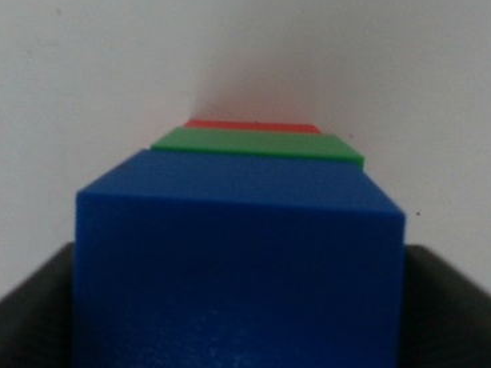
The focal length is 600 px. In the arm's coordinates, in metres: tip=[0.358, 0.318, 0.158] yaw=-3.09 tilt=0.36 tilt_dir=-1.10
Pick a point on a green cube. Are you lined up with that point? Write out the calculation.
Green cube: pixel (258, 146)
Spot straight below the gripper: (242, 287)
Gap right in the picture ≈ 0.000 m
Gap up in the picture ≈ 0.025 m
Picture right, in the arm's axes = (cos(yaw), sin(yaw)) = (cos(-3.09), sin(-3.09)) = (-0.999, -0.052)
Picture up, in the arm's axes = (-sin(yaw), cos(yaw)) = (0.052, -0.999)
Move = gap right × picture right + gap up × picture up = 0.000 × (-0.999, -0.052) + 0.025 × (0.052, -0.999) = (0.001, -0.025) m
New position = tip + move = (0.358, 0.318) + (0.001, -0.025) = (0.359, 0.293) m
Distance to move = √(0.001² + (-0.025)²) = 0.025 m
Lined up (within 0.02 m)? 0.025 ≥ 0.02, so no
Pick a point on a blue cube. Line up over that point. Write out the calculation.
Blue cube: pixel (242, 276)
Spot straight below the gripper: (242, 287)
Gap right in the picture ≈ 0.002 m
Gap up in the picture ≈ 0.009 m
Picture right, in the arm's axes = (cos(yaw), sin(yaw)) = (cos(-3.09), sin(-3.09)) = (-0.999, -0.052)
Picture up, in the arm's axes = (-sin(yaw), cos(yaw)) = (0.052, -0.999)
Move = gap right × picture right + gap up × picture up = 0.002 × (-0.999, -0.052) + 0.009 × (0.052, -0.999) = (-0.002, -0.009) m
New position = tip + move = (0.358, 0.318) + (-0.002, -0.009) = (0.356, 0.309) m
Distance to move = √((-0.002)² + (-0.009)²) = 0.009 m
Lined up to begin with (within 0.02 m)? 0.009 < 0.02, so yes
